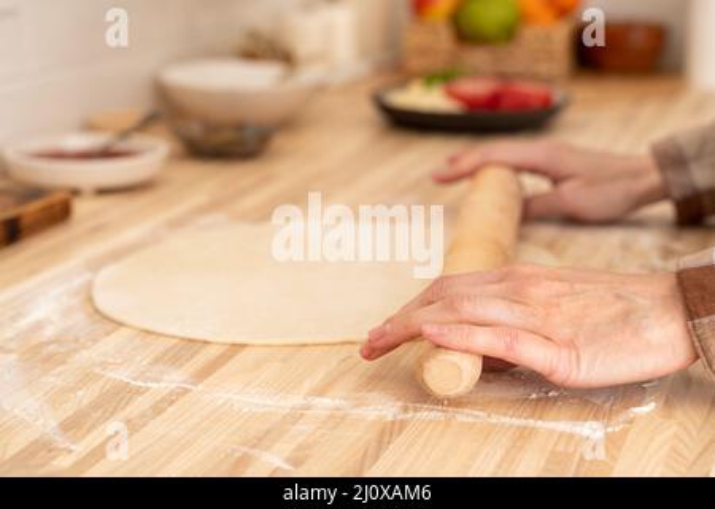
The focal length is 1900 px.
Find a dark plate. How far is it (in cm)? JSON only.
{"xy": [469, 116], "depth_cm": 221.5}
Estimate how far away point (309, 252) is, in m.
1.713
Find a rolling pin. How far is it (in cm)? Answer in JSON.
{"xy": [469, 256], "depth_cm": 154.3}
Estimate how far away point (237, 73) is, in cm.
234.6
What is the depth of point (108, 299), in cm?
160.3
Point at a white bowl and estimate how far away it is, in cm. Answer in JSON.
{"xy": [235, 91], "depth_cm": 216.9}
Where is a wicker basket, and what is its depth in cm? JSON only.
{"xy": [493, 58], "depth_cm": 265.5}
